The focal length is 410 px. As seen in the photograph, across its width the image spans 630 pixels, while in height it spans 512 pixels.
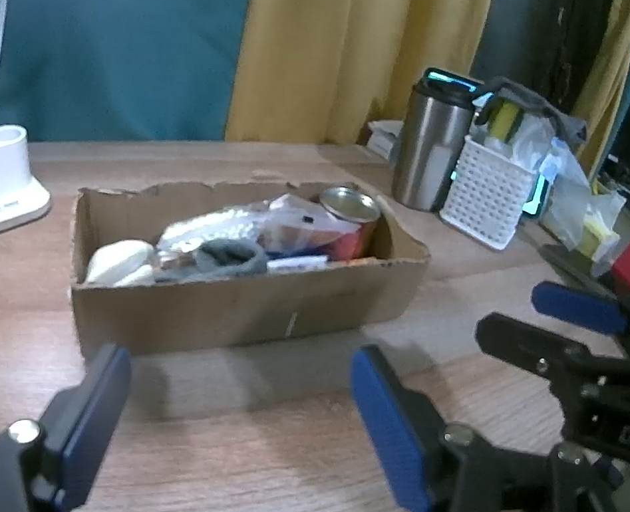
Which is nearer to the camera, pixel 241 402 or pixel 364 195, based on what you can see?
pixel 241 402

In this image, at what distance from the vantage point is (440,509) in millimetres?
68

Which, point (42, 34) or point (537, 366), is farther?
point (42, 34)

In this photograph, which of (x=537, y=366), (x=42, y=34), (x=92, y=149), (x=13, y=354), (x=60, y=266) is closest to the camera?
(x=537, y=366)

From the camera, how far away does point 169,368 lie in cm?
25.0

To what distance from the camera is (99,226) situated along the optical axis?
295mm

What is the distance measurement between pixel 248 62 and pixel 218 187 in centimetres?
29.0

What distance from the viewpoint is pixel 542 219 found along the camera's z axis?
1.870 ft

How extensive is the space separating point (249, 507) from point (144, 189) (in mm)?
244

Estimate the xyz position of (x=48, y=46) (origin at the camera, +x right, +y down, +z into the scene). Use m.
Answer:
(-0.326, -0.273, 0.386)

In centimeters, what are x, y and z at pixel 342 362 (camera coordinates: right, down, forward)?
(2.2, 7.9, 29.5)

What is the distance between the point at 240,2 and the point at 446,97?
0.964ft

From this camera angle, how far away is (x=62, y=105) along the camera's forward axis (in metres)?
0.449

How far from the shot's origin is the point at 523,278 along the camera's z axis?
0.459 metres

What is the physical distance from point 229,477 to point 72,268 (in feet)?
0.498

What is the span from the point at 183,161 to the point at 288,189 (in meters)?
0.224

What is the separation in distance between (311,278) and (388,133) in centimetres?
48.0

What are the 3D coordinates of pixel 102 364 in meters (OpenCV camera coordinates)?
(-0.055, 0.030, 0.095)

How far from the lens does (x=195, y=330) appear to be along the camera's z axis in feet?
0.821

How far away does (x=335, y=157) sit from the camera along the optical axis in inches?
25.01

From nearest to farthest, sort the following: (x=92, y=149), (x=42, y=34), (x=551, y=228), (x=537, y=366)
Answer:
(x=537, y=366), (x=42, y=34), (x=92, y=149), (x=551, y=228)

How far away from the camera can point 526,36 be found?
950mm

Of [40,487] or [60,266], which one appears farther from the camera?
[60,266]
